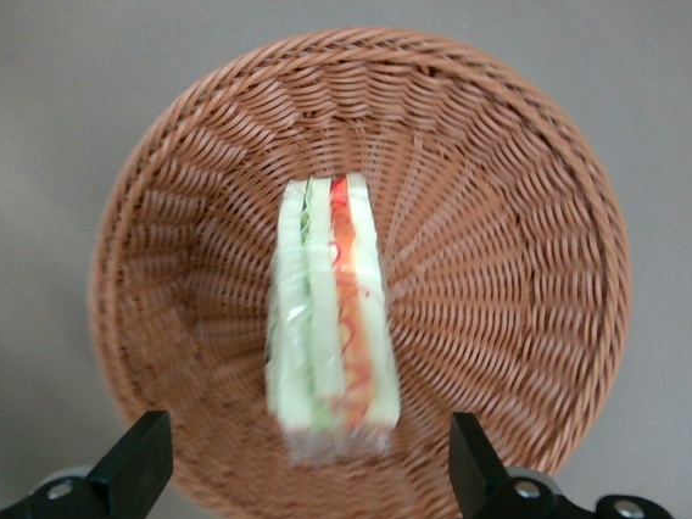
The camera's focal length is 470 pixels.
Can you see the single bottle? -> nope
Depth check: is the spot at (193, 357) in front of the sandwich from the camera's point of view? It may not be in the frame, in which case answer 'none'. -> nope
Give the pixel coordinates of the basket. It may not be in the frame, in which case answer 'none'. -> (504, 274)
